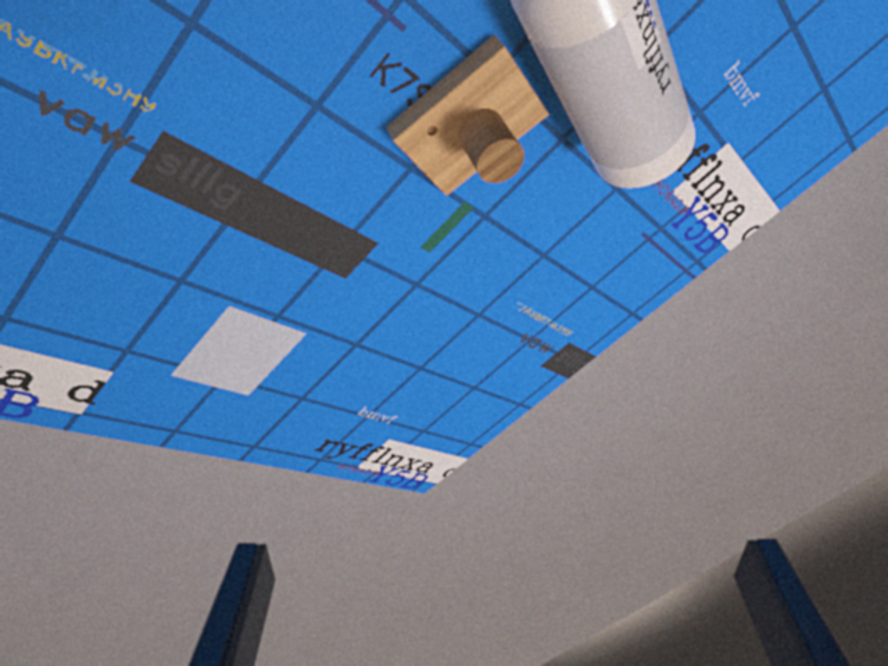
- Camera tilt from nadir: 52°
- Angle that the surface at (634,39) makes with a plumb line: 76°
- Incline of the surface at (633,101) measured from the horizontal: 7°
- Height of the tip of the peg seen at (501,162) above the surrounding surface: 0.027 m
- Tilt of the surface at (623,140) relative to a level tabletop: 29°
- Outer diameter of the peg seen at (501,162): 0.022 m
